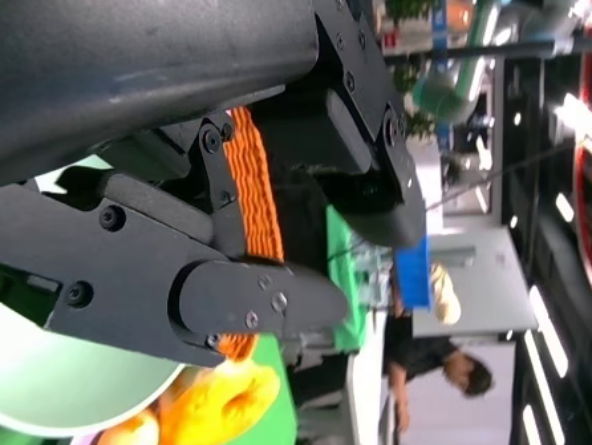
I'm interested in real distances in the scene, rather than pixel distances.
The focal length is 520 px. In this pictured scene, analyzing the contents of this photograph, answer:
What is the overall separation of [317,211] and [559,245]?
5883mm

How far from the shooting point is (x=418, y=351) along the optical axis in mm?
2922

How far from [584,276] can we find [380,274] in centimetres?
551.0

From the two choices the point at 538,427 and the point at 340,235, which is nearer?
the point at 340,235

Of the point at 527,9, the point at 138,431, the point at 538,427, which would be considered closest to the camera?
the point at 138,431

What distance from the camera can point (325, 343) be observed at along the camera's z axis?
48.51 inches

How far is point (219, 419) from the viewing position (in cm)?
43.5

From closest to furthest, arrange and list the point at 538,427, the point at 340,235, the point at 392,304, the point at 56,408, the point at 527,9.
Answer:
the point at 56,408
the point at 340,235
the point at 392,304
the point at 527,9
the point at 538,427

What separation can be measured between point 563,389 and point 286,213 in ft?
19.748

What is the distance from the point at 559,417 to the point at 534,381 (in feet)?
1.529

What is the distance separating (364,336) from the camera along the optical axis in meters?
1.242

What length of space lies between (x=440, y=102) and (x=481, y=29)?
256mm

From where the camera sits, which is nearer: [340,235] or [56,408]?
[56,408]

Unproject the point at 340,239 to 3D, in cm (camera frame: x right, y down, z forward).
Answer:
(9.5, 3.6, 109.8)

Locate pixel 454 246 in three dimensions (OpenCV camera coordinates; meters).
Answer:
(0.554, 0.083, 1.783)

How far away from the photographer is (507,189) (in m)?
6.884

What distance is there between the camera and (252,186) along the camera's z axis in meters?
0.549

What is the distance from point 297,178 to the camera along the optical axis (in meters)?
1.028

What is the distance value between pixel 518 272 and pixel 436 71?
2.312 ft

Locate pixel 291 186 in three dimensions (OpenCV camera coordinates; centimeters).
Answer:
(-0.8, -7.1, 103.7)

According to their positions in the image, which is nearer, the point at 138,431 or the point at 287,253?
the point at 138,431

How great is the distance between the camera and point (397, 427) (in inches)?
108.44

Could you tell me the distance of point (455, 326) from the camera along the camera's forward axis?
58.60 inches
